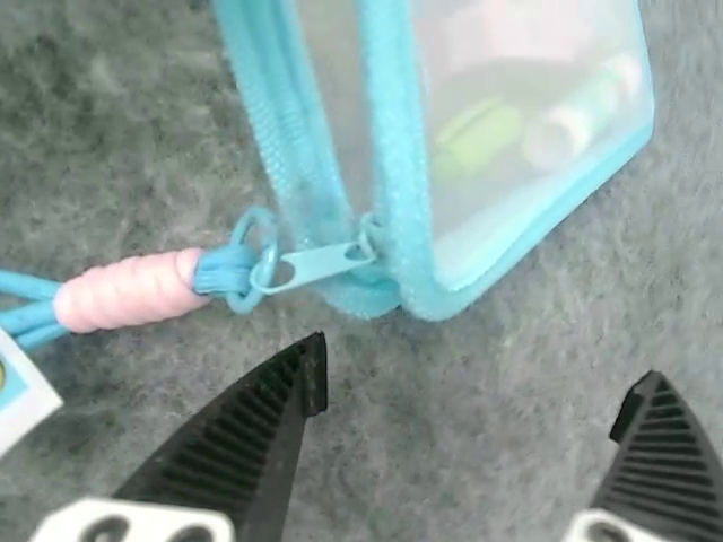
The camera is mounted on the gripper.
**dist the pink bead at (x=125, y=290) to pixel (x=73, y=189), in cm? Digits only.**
4.6

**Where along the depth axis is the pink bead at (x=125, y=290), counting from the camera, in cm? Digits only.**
11.3

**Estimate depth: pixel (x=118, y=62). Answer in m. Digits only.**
0.145

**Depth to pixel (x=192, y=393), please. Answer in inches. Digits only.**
5.9

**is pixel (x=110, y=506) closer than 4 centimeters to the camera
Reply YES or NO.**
NO

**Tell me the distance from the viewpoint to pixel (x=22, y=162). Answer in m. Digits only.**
0.134

